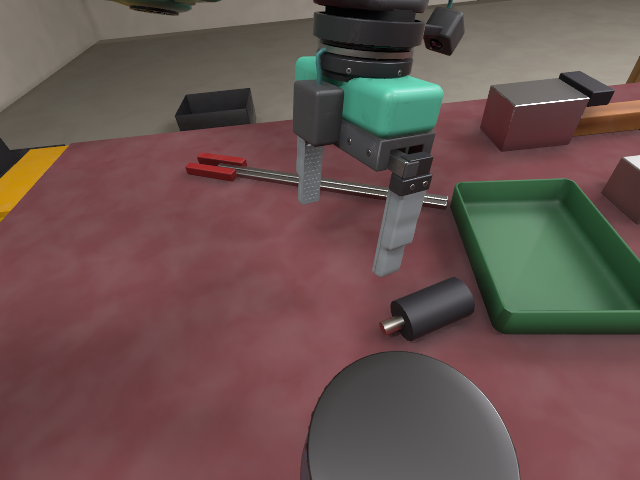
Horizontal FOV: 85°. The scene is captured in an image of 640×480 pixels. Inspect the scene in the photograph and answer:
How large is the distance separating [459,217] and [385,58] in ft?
0.743

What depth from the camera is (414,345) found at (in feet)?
0.982

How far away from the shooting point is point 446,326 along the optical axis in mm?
310

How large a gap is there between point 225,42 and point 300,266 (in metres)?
4.595

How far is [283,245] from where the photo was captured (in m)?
0.400

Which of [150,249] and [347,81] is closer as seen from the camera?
[347,81]

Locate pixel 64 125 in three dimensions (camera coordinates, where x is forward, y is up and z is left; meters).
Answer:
(2.742, 0.894, 1.995)

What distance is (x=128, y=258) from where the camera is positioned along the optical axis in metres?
0.403

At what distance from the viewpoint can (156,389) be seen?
11.34 inches

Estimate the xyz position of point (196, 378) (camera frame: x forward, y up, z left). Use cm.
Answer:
(29.2, -11.5, 10.3)

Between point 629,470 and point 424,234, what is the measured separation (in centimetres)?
24.4

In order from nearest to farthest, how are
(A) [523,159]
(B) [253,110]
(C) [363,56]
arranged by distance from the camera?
1. (C) [363,56]
2. (A) [523,159]
3. (B) [253,110]

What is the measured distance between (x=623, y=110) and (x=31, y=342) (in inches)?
30.85

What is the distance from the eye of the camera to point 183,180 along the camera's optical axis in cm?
51.5

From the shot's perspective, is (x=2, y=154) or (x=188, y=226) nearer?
(x=188, y=226)

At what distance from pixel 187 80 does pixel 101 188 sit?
3.245 metres

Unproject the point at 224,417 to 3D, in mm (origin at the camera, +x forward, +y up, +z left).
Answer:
(268, -136, 73)

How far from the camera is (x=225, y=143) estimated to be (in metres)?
0.588

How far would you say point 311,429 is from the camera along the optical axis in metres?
0.137

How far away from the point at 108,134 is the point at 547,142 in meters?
2.854

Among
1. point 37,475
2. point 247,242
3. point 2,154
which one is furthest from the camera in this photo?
point 2,154

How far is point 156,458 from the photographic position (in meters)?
0.251

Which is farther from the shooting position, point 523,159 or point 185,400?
point 523,159
